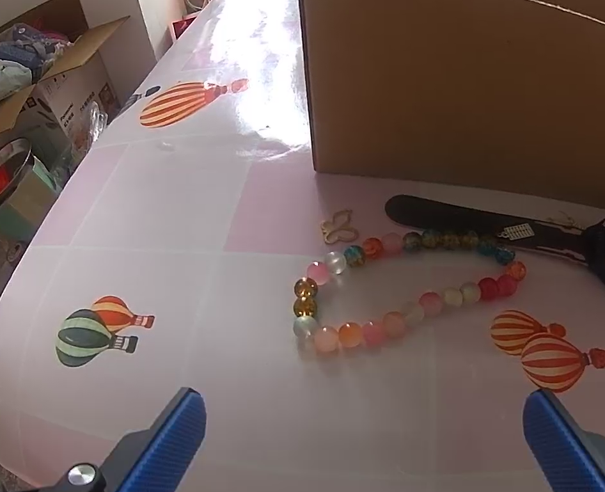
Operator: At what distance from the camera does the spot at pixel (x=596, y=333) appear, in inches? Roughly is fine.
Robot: 5 inches
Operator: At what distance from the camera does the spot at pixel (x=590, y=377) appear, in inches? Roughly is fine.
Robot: 5 inches
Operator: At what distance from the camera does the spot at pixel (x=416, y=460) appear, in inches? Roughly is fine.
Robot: 5 inches
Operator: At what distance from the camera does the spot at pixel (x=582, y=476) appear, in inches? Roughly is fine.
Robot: 2 inches
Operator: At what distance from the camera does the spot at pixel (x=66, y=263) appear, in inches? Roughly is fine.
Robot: 7 inches
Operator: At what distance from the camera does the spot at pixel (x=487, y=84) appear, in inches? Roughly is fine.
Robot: 5 inches
